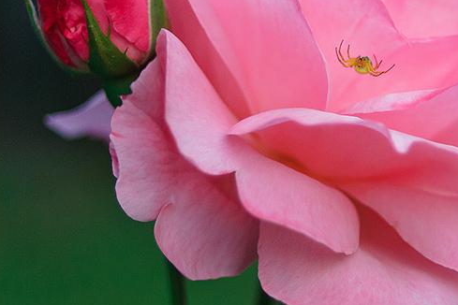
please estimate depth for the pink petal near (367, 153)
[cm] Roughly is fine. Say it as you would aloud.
twenty-one centimetres

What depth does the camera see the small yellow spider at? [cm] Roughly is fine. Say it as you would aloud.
twenty-two centimetres

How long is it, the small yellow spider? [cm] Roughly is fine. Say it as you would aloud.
one centimetre

